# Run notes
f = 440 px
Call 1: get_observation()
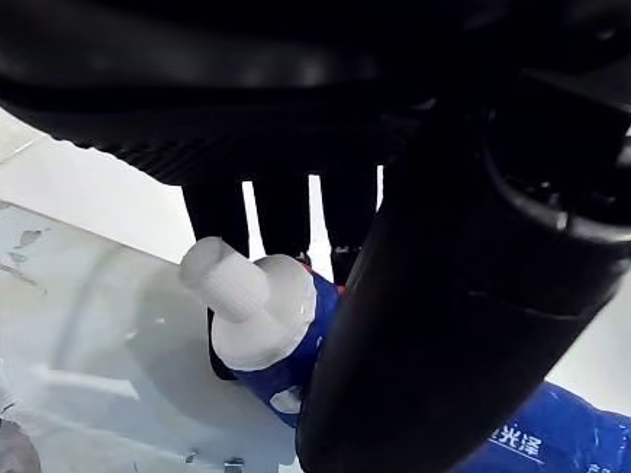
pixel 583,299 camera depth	50 mm.
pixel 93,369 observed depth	129 mm.
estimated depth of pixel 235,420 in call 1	126 mm.
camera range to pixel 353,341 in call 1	68 mm.
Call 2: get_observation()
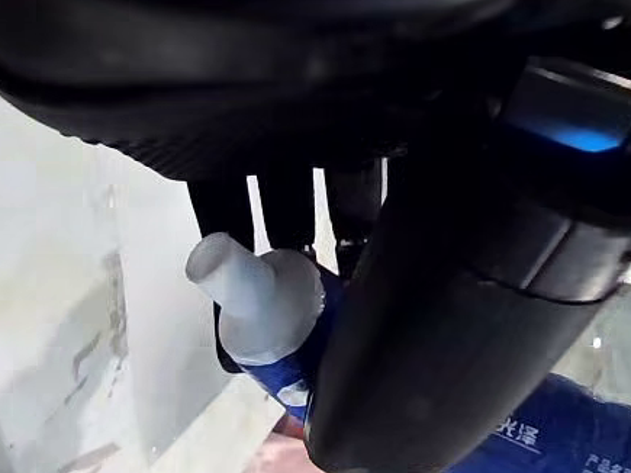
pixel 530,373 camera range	65 mm.
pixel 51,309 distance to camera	245 mm.
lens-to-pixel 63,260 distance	244 mm.
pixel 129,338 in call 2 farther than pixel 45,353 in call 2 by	67 mm.
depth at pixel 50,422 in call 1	116 mm.
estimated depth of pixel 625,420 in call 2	102 mm.
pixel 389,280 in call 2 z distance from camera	66 mm.
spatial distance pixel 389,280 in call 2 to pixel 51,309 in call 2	240 mm.
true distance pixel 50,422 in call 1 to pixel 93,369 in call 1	18 mm.
